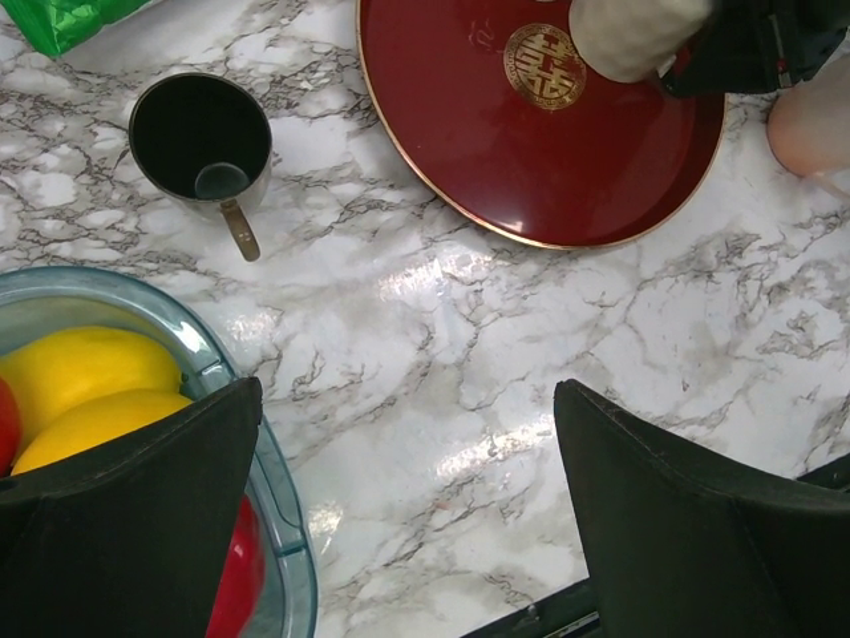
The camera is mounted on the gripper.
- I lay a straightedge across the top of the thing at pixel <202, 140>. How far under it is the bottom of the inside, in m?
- ~0.082 m.
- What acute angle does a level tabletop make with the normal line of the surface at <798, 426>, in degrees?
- ~90 degrees.
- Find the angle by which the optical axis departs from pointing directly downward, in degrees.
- ~15 degrees.
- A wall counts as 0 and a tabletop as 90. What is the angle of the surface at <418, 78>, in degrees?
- ~89 degrees.
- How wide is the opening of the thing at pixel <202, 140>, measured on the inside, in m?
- ~0.061 m.
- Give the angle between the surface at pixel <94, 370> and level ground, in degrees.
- ~19 degrees.
